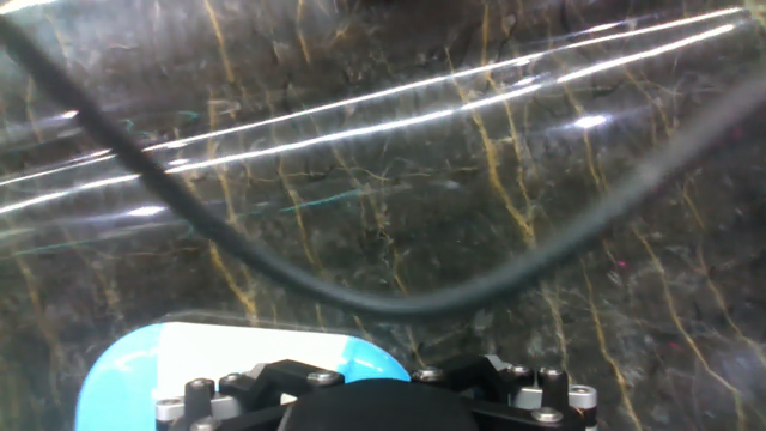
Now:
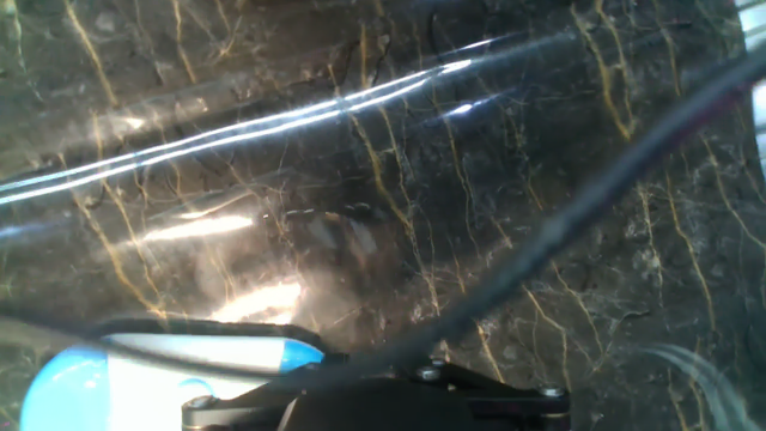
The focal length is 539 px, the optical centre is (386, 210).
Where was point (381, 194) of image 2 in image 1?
[495, 190]
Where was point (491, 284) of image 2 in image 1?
[633, 316]
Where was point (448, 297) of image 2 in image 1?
[576, 328]
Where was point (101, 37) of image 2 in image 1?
[226, 17]
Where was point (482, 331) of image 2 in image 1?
[623, 379]
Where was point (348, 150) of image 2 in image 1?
[461, 136]
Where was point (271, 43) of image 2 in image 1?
[387, 25]
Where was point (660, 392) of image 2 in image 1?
out of view
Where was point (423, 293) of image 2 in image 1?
[544, 319]
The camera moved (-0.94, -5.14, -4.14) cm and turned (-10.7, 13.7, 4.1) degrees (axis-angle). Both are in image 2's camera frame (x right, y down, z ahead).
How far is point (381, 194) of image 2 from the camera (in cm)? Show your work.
In image 1: (495, 190)
Lens distortion: small
Without the rotation = (495, 190) rotated by (10.7, -13.7, -4.1) degrees = (360, 85)
Disparity in y = 85 − 194 = -109 px
Pixels from centre = 85 − 210 = -125 px
Depth = (focal length × move down − pixels from centre × move ahead) ÷ disparity = (539 × (-5.14) − (-125) × (-4.14)) ÷ (-109) = (-2770.46 − 517.5) ÷ (-109) = -3287.96 ÷ (-109) = 30.2 cm
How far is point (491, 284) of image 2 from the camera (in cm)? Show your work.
In image 1: (633, 316)
Lens distortion: small
Without the rotation = (633, 316) rotated by (10.7, -13.7, -4.1) degrees = (490, 198)
Disparity in y = 198 − 284 = -86 px
Pixels from centre = 198 − 210 = -12 px
Depth = (focal length × move down − pixels from centre × move ahead) ÷ disparity = (539 × (-5.14) − (-12) × (-4.14)) ÷ (-86) = (-2770.46 − 49.68) ÷ (-86) = -2820.14 ÷ (-86) = 32.8 cm
